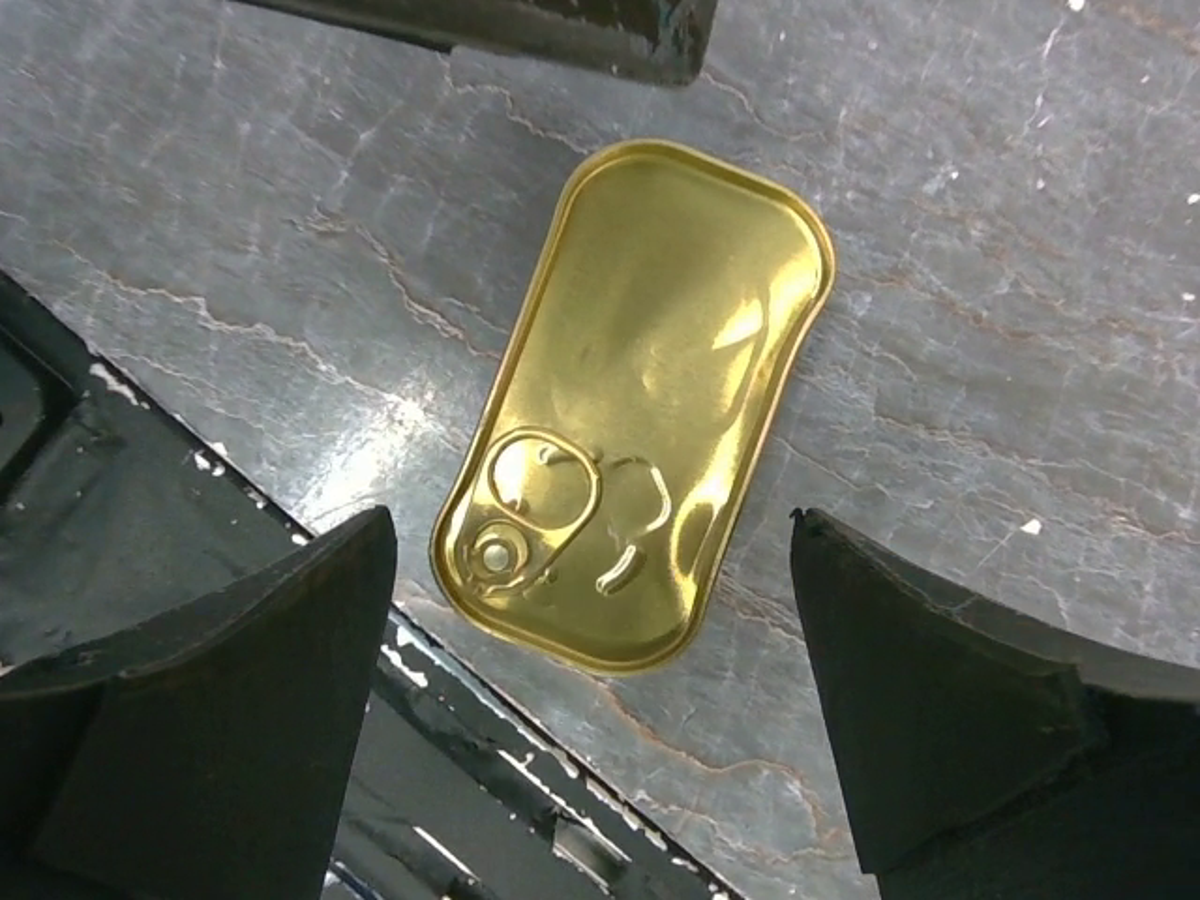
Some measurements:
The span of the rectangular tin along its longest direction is 10.0 centimetres.
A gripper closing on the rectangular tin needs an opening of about 5.3 centimetres.
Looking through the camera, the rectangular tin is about 14.2 centimetres away.
